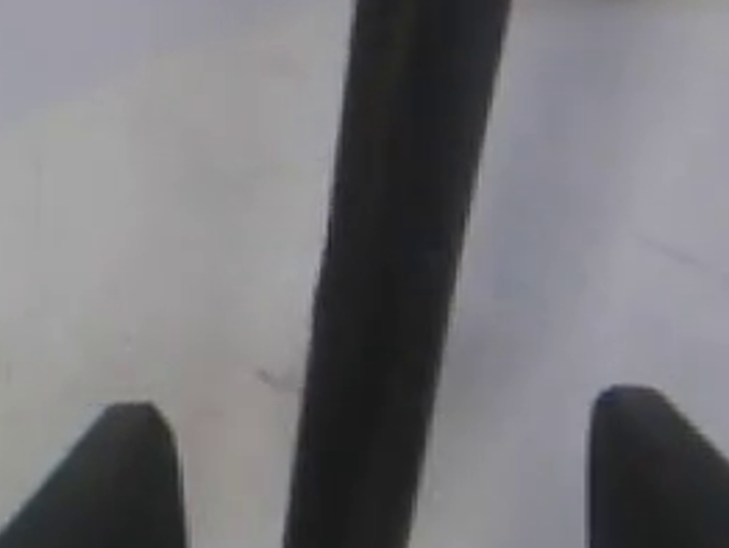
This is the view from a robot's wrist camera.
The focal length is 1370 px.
Q: the camera and point (669, 223) more than 5.4 cm apart?
A: Yep
Q: Compared to point (143, 432), how much farther from the lens is point (182, 332)?
A: Approximately 2.6 cm
Q: Estimate depth: point (674, 346).
A: Approximately 13.2 cm
Q: Not the pixel distance, the real one: how far is point (182, 332) from point (143, 432)?
A: Approximately 2.7 cm
Q: If I'm looking through this camera, how far away is point (265, 435)?
A: Approximately 14.1 cm
Q: depth from camera for point (505, 368)
A: Approximately 13.6 cm
Q: How far away from the viewer does point (232, 171) sit?
A: Approximately 13.0 cm
